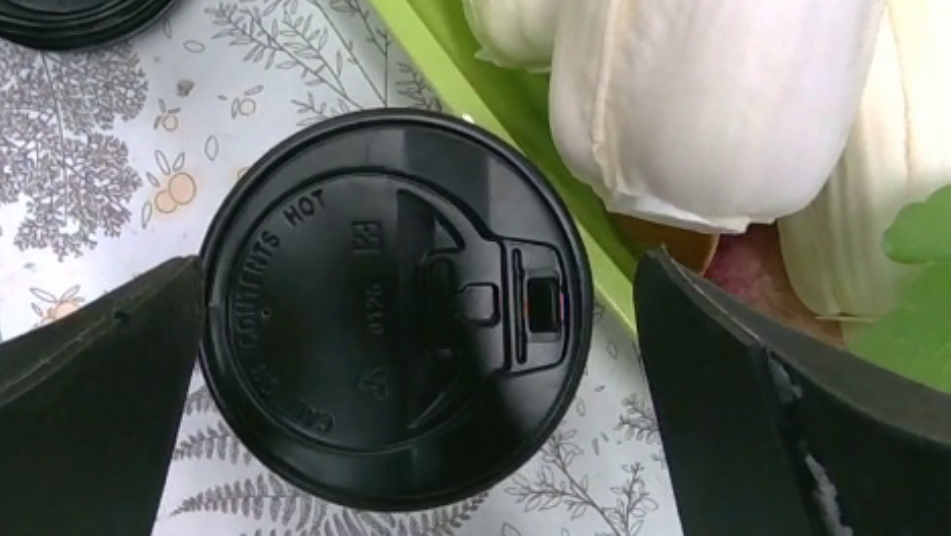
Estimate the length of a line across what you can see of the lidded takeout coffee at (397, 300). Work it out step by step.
Real size ≈ 8.5 cm
Opposite edges: (397, 110), (397, 510)
Size in the image = 510 − 110 = 400 px
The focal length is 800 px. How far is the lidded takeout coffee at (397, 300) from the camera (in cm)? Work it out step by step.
Distance from the camera = focal length × real size / size in the image = 800 × 8.5 / 400 = 17.0 cm
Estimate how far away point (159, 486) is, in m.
0.127
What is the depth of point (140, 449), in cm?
11.7
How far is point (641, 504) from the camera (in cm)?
28.1
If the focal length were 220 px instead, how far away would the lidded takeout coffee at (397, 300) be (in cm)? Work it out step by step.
Distance from the camera = focal length × real size / size in the image = 220 × 8.5 / 400 = 4.7 cm
